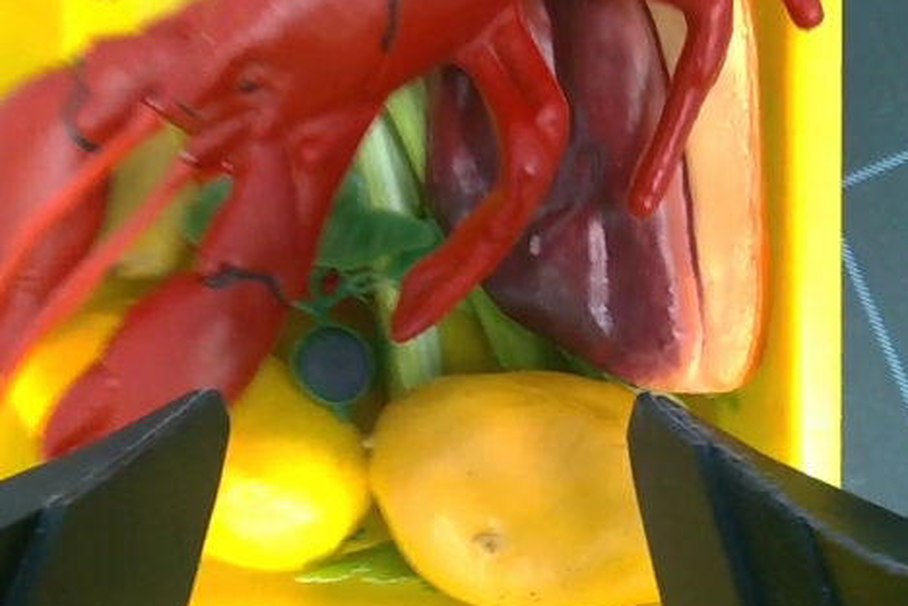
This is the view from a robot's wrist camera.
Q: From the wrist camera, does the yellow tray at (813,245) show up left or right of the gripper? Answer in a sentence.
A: The side of the gripper that the yellow tray at (813,245) is on is the right.
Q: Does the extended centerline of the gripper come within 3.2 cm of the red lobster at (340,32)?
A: no
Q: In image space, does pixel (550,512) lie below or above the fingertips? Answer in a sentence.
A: In the camera image, pixel (550,512) is below the fingertips.
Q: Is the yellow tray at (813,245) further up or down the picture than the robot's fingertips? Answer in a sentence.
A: The yellow tray at (813,245) is further up in the picture.
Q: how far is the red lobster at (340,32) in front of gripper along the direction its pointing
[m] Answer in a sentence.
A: Along the gripper's pointing direction, the red lobster at (340,32) lies ahead of the fingertips by 0.053 m.
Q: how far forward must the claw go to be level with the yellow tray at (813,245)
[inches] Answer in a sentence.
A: The gripper's remaining advance to be level with the yellow tray at (813,245) is 1.7 in.
